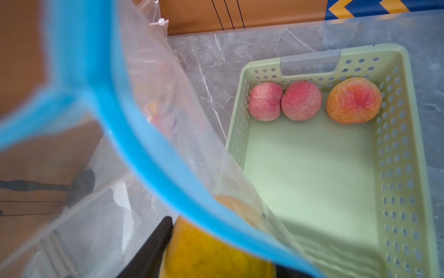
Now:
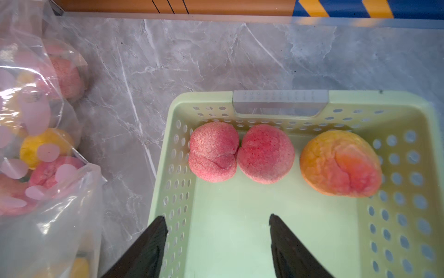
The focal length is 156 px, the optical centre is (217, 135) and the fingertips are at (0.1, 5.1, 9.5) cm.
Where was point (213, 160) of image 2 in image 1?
[266, 99]
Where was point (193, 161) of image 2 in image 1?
[253, 103]
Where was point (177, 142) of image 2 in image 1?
[244, 91]
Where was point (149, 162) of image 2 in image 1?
[217, 119]
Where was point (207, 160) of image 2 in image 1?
[262, 100]
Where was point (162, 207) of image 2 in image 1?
[234, 131]
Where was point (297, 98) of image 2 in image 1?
[321, 55]
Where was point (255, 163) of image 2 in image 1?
[294, 97]
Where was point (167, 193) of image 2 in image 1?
[236, 124]
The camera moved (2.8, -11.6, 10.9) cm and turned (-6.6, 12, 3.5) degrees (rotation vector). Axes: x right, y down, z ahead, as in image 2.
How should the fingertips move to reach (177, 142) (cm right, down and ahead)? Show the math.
In image 1: (244, 91)
Lens distortion: small, but non-square pixels can throw off triangulation
Estimated depth ≈ 16.8 cm
Right of the camera ≈ -4.3 cm
Down from the camera ≈ 0.6 cm
From the fingertips = (right, down, depth) - fingertips = (-4.3, 0.6, 16.8) - (0.1, 5.1, 9.5) = (-4.4, -4.5, 7.3) cm
Between the fingers? no
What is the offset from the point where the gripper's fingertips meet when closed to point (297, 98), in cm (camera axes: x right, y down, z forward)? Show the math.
In image 1: (321, 55)
Lens distortion: small, but non-square pixels can throw off triangulation
Estimated depth ≈ 13.4 cm
Right of the camera ≈ 7.0 cm
Down from the camera ≈ -3.0 cm
From the fingertips = (right, down, depth) - fingertips = (7.0, -3.0, 13.4) - (0.1, 5.1, 9.5) = (6.9, -8.1, 3.9) cm
Between the fingers? no
